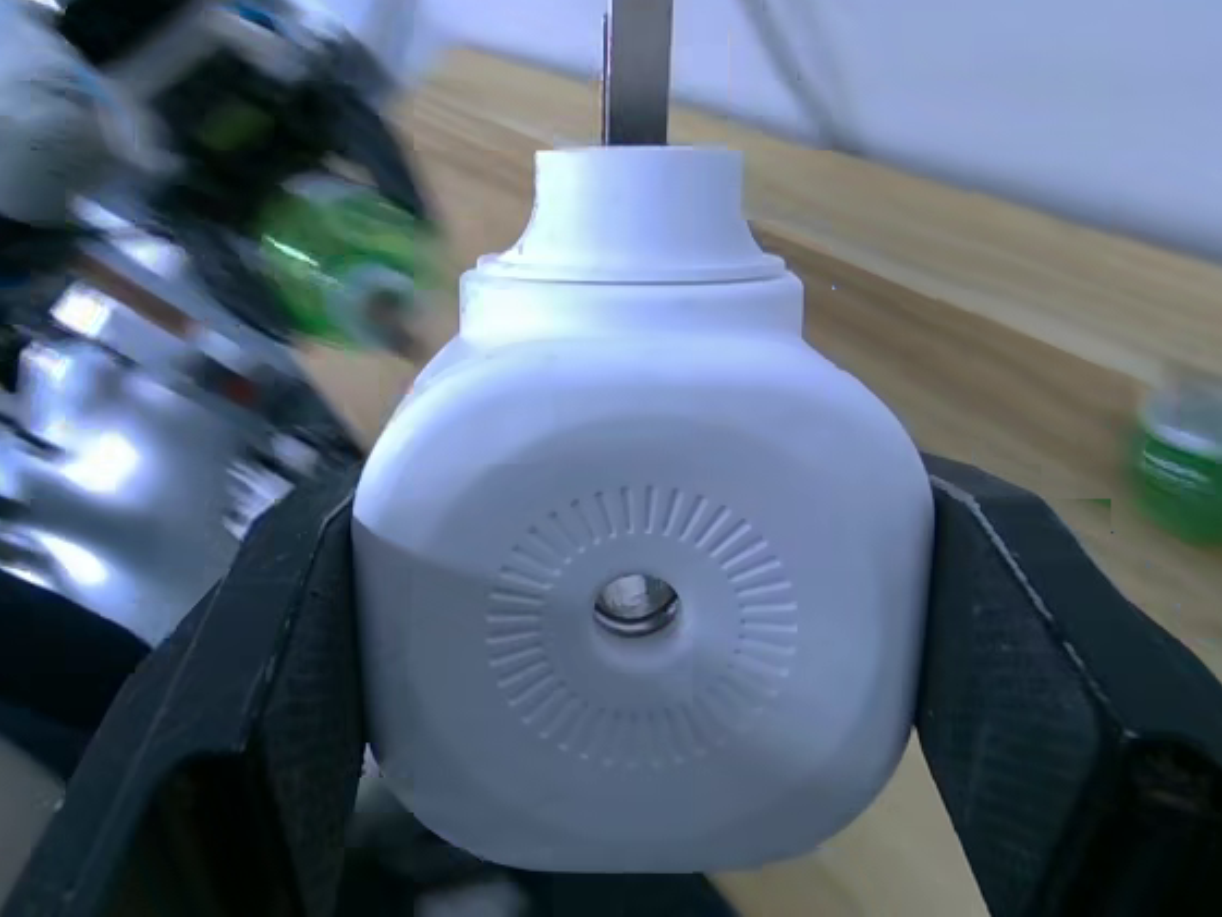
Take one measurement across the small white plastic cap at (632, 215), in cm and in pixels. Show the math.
Physical size: about 1.3 cm
Opposite edges: (632, 147), (632, 282)
Apparent size = 282 - 147 = 135 px
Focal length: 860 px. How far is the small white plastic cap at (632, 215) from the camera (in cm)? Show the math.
Depth = focal length * physical size / apparent size = 860 * 1.3 / 135 = 8.3 cm
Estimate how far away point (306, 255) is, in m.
0.220
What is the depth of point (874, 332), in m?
0.375
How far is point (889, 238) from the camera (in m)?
0.398
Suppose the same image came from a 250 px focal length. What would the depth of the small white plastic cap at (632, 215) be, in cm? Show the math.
Depth = focal length * physical size / apparent size = 250 * 1.3 / 135 = 2.4 cm
